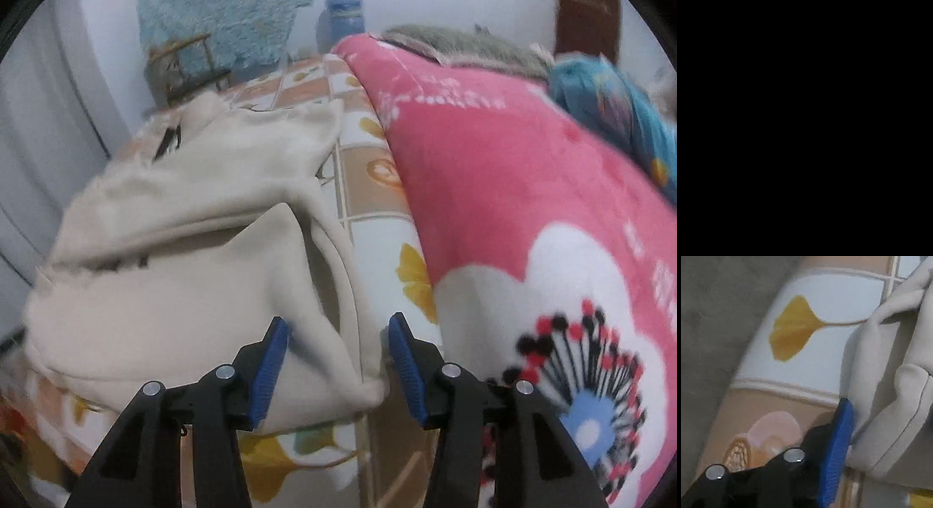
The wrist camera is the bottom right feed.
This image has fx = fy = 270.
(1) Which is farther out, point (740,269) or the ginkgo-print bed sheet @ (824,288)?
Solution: point (740,269)
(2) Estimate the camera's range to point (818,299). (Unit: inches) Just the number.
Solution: 6.8
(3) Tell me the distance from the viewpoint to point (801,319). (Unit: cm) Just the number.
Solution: 16.7
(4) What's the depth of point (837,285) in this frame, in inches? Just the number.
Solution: 6.9
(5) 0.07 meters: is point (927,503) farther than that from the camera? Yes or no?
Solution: yes
